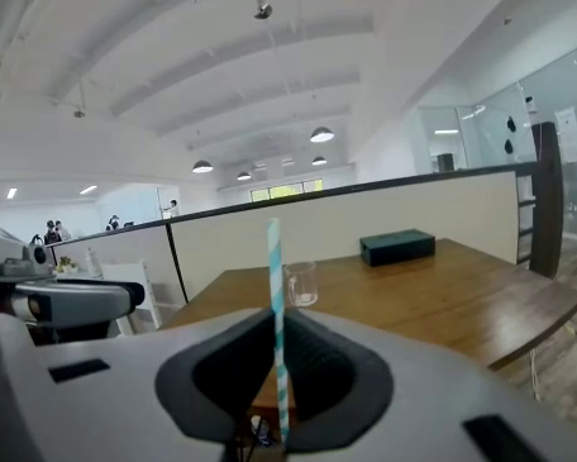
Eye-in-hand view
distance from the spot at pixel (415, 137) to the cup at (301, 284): 3.74 m
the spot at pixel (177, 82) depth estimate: 2.68 m
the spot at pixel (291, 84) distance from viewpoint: 3.48 m
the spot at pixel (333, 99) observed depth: 4.11 m
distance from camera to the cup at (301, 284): 0.45 m
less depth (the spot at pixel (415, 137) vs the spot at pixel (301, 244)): the spot at pixel (301, 244)
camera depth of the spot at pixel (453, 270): 0.45 m
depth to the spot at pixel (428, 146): 2.80 m
